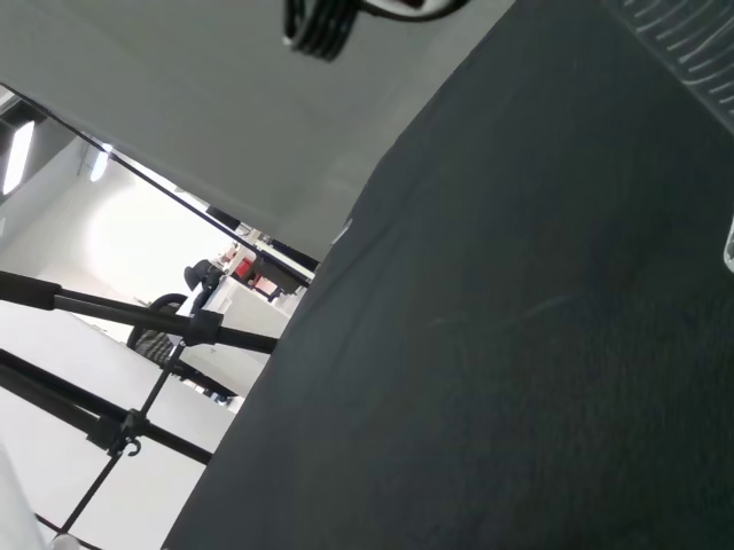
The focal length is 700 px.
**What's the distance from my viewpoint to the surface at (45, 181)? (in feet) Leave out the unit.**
18.8

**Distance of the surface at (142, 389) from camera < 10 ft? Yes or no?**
yes

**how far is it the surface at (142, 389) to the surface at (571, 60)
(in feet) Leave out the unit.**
6.1

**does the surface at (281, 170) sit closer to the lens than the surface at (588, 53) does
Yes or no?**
no

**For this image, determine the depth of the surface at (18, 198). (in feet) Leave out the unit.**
18.6

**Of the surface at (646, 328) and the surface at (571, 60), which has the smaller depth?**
surface at (646, 328)

